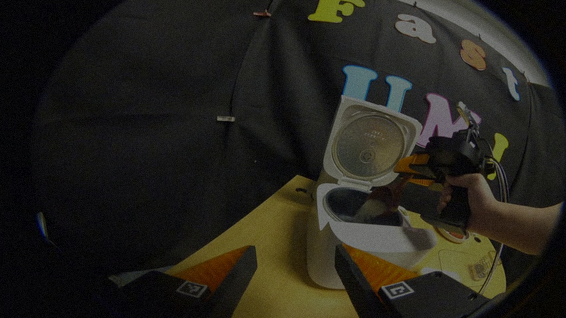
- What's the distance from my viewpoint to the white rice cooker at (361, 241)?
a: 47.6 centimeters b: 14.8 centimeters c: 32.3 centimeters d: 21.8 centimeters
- d: 21.8 centimeters
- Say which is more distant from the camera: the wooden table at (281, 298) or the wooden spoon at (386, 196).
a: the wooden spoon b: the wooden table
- a: the wooden spoon
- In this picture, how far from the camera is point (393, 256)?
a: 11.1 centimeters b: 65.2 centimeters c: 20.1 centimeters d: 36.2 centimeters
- c: 20.1 centimeters
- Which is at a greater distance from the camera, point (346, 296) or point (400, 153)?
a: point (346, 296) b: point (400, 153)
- b: point (400, 153)
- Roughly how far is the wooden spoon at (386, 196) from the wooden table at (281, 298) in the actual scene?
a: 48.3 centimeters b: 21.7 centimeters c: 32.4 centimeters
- c: 32.4 centimeters
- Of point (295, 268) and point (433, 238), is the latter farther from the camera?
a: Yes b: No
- b: No
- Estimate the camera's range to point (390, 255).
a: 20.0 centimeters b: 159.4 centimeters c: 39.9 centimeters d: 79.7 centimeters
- a: 20.0 centimeters
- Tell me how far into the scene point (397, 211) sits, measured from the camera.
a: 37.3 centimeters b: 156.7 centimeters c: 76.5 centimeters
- a: 37.3 centimeters
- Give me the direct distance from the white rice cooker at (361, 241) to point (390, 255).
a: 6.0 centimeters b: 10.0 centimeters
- a: 6.0 centimeters
